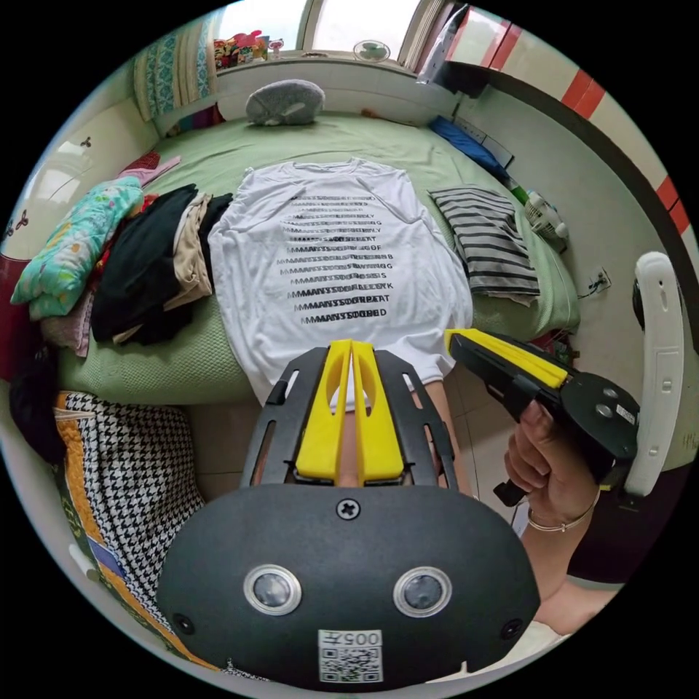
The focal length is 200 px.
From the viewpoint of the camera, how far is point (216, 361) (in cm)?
35.3

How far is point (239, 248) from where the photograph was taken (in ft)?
1.220

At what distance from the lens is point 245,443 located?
2.438 ft

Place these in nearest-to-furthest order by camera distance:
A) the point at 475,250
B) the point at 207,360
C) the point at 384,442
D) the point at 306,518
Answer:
the point at 306,518 → the point at 384,442 → the point at 207,360 → the point at 475,250

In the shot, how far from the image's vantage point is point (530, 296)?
0.479 meters

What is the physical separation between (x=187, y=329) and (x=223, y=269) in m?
0.147

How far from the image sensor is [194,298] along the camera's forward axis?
0.325 meters

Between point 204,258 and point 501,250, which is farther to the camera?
point 501,250

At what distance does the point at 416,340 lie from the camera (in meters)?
0.426

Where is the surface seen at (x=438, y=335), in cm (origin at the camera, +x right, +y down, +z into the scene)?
(19.2, -4.5, 43.2)

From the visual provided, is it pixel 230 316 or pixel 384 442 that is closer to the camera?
pixel 384 442

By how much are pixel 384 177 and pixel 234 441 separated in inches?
45.56

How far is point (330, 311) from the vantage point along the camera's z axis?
1.311 feet

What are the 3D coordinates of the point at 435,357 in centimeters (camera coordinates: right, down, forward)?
(18.3, 0.5, 43.1)

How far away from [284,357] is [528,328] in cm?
73.4

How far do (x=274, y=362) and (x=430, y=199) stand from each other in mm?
691

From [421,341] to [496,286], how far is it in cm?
26.5

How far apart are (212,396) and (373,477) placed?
17.54 inches

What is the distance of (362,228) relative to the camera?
46.2cm

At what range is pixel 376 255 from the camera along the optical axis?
0.447 meters

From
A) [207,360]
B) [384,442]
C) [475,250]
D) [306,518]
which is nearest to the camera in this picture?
[306,518]

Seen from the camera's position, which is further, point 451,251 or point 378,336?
point 451,251

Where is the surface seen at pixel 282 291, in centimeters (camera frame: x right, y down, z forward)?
(-14.4, -13.0, 39.2)
